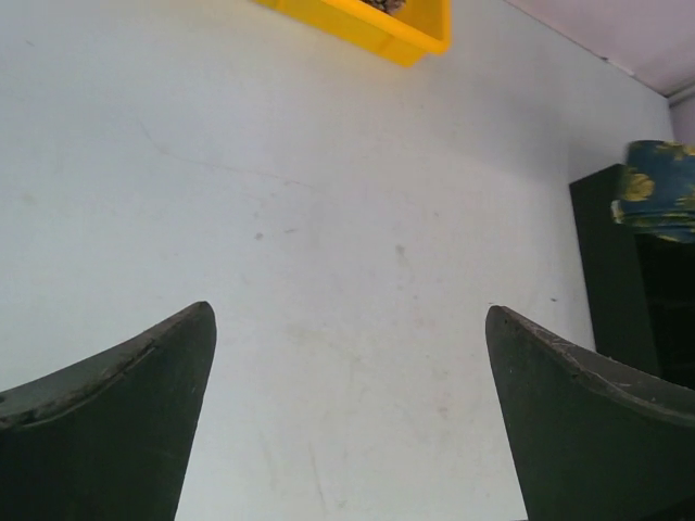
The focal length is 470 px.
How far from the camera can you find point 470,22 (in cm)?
64.4

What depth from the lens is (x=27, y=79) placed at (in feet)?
1.192

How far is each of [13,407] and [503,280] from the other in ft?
1.774

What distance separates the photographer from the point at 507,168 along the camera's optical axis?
0.609 m

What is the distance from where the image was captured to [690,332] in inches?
25.35

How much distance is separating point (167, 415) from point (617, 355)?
24.08 inches

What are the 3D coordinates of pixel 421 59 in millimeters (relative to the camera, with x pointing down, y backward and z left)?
(-251, -580, -93)

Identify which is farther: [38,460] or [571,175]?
[571,175]

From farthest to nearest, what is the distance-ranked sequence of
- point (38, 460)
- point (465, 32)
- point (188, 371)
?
point (465, 32) → point (188, 371) → point (38, 460)

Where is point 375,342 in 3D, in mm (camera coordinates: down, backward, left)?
(80, -454, -27)

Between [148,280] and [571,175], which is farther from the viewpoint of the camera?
[571,175]

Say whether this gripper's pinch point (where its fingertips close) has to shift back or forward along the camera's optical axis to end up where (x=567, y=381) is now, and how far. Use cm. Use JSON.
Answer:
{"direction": "back", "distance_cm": 5.7}

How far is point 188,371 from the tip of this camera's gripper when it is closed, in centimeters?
5.0

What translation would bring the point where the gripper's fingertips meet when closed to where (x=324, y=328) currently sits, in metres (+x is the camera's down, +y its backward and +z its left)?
(0.045, -0.284, 0.021)

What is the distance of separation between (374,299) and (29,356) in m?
0.286

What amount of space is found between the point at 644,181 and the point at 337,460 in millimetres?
359

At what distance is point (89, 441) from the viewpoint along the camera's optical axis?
3.13 inches

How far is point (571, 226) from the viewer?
64.7 cm

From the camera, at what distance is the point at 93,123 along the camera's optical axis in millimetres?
379

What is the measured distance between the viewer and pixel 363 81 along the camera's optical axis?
0.524 meters

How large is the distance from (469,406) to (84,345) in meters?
0.366

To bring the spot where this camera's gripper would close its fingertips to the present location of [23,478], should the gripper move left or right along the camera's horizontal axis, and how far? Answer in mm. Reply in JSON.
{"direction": "left", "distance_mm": 44}

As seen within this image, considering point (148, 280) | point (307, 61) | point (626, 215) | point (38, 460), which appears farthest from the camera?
point (307, 61)

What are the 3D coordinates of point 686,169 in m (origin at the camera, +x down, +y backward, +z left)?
(-0.076, -0.381, -0.283)

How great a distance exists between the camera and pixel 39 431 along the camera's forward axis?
6.7cm

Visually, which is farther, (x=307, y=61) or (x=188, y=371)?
(x=307, y=61)

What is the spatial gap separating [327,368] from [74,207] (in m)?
0.245
